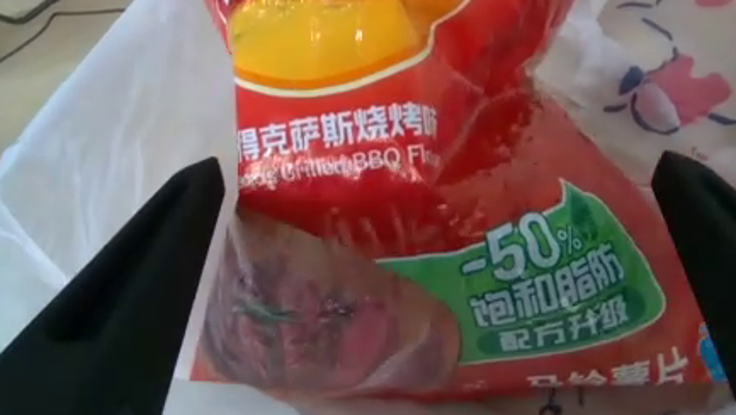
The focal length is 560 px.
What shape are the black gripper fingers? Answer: Long and tapered
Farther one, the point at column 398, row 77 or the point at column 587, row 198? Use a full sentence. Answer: Of the point at column 398, row 77 and the point at column 587, row 198, the more remote from the camera is the point at column 587, row 198.
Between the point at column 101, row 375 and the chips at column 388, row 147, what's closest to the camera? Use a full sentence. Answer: In this photo, of the point at column 101, row 375 and the chips at column 388, row 147, the one closer to the camera is the point at column 101, row 375.
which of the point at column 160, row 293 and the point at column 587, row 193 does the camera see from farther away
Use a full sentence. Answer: Checking the point at column 160, row 293 against the point at column 587, row 193, the farther from the camera turns out to be the point at column 587, row 193.
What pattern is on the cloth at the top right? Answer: It has pink and dark blue flower-like shapes on a pale background.
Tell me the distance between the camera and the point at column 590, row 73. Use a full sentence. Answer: The camera is separated from the point at column 590, row 73 by 230 millimetres.
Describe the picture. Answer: A red snack bag with Chinese text lies on a white plastic sheet or bag between two black gripper fingers.
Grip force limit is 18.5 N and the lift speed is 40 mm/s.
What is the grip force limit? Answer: 18.5 N
